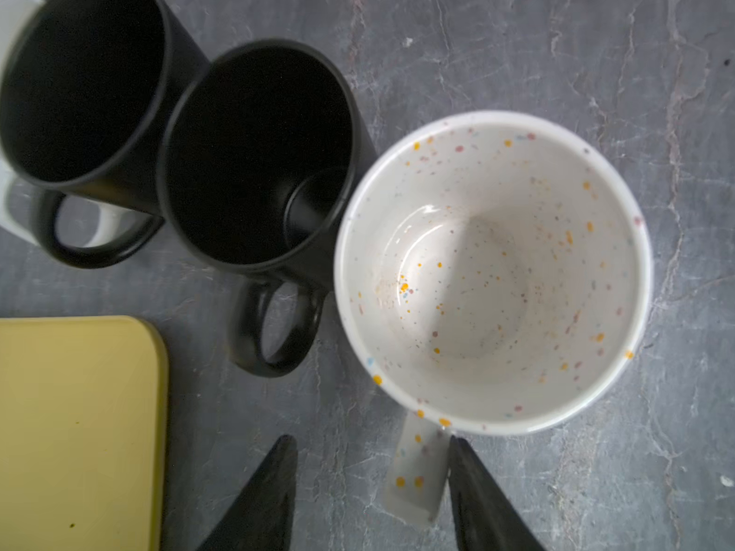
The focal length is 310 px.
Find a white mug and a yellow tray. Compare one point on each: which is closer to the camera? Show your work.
White mug: pixel (493, 259), depth ≈ 17.8 cm
Yellow tray: pixel (45, 394), depth ≈ 23.1 cm
Compare the depths: 17.8 < 23.1
Closer to the camera: white mug
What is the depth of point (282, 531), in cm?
8.0
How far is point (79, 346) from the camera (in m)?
0.229
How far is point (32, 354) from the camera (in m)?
0.237
